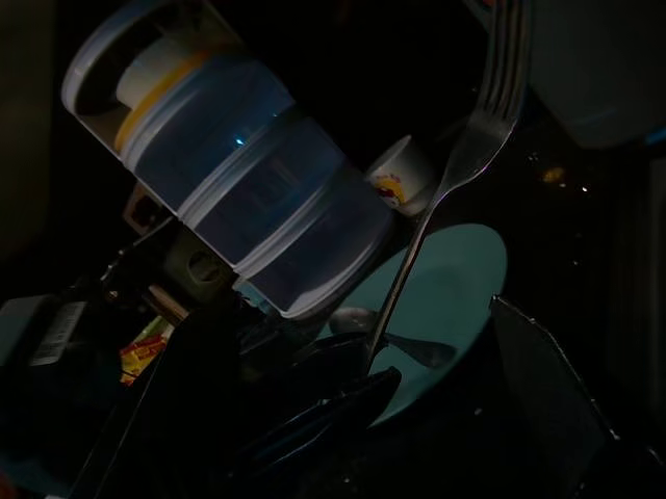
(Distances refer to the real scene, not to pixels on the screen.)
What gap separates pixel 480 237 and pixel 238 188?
328 millimetres

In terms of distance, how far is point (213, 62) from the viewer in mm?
535

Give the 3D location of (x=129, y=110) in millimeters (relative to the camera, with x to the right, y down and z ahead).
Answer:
(-268, -170, 547)

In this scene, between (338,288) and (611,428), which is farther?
(338,288)

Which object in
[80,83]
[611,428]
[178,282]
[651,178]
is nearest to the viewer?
[611,428]

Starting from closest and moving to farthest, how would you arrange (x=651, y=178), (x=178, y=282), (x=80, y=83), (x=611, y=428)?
(x=611, y=428), (x=651, y=178), (x=80, y=83), (x=178, y=282)

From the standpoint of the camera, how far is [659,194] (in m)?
0.302

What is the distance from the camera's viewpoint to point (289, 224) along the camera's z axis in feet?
1.806

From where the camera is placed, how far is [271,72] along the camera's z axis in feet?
1.923

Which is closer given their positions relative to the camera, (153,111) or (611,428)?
(611,428)

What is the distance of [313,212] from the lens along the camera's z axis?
55.3 cm

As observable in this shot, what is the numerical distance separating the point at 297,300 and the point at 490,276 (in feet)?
1.172

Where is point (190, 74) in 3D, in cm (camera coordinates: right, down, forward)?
(-18.0, -20.9, 52.4)

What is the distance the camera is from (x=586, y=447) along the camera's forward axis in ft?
0.219

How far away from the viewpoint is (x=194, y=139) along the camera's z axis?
21.07 inches

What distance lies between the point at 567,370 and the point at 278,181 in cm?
51.0

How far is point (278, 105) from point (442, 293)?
14.48 inches

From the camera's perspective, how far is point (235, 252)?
578 mm

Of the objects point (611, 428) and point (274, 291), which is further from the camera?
point (274, 291)

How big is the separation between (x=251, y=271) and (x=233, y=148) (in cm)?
16.8

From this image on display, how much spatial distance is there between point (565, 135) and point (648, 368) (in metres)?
0.270

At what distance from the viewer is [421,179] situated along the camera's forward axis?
553 millimetres

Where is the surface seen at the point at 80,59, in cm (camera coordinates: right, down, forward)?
(-30.8, -22.0, 50.6)
